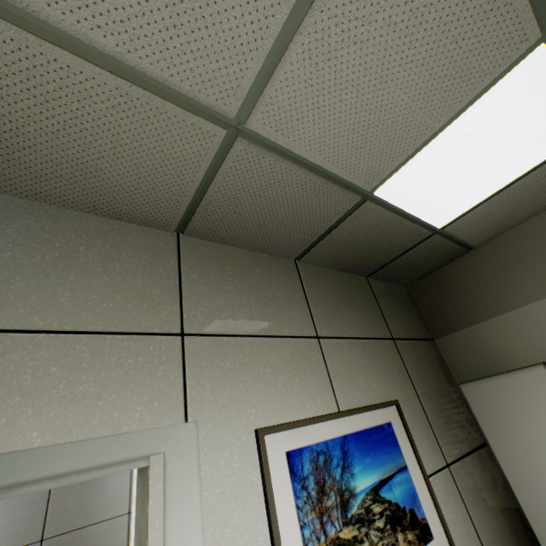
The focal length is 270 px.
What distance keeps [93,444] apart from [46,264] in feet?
2.64

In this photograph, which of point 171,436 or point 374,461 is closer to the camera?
point 171,436

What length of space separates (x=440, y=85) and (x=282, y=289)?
1.46 meters

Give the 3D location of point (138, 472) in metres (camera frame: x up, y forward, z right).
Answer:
(-0.87, 1.19, -0.59)

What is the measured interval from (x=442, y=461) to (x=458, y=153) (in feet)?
7.22

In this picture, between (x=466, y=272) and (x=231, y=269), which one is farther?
(x=466, y=272)

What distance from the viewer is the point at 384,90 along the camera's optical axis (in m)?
1.24

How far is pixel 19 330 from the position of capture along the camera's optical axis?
42.3 inches

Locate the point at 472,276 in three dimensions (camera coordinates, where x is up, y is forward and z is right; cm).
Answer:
(-4, 284, 207)

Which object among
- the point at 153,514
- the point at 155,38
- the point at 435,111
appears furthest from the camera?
the point at 435,111

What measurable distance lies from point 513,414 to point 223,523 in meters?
2.15

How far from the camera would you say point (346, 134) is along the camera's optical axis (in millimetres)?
1396

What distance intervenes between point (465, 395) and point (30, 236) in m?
3.11

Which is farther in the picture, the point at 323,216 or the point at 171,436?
the point at 323,216

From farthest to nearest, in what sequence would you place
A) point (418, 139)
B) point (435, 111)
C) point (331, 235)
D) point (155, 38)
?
point (331, 235)
point (418, 139)
point (435, 111)
point (155, 38)

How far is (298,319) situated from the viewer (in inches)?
78.5

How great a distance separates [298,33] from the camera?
1000 mm

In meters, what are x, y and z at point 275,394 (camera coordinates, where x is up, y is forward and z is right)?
(-0.70, 1.57, 0.01)

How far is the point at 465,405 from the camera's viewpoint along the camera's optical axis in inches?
106

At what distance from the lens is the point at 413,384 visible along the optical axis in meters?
2.38

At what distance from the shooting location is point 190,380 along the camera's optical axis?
1.34 meters

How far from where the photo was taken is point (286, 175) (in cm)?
154

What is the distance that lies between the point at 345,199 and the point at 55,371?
1754 millimetres
